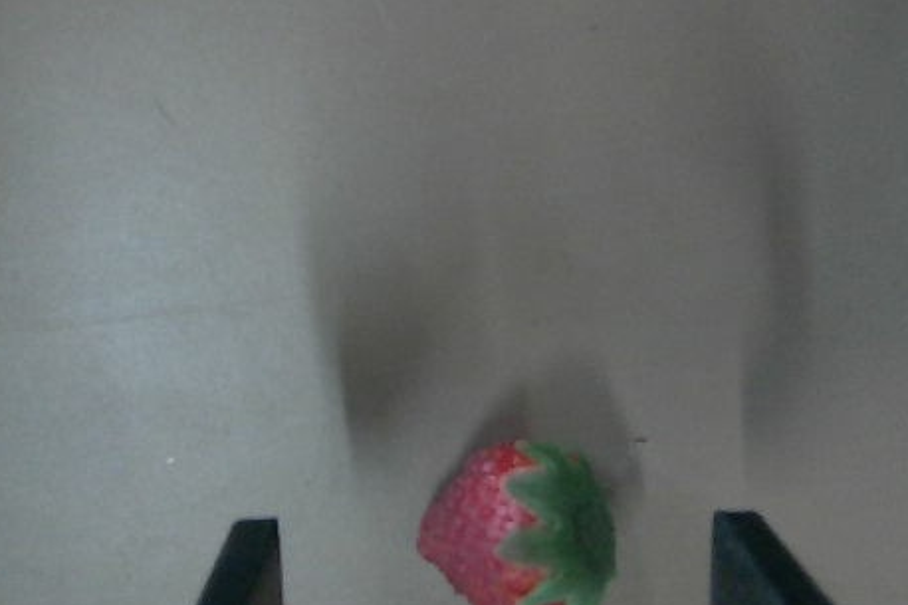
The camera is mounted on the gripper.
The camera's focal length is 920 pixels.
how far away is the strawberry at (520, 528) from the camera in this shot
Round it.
15 centimeters
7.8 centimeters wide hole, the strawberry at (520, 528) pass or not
yes
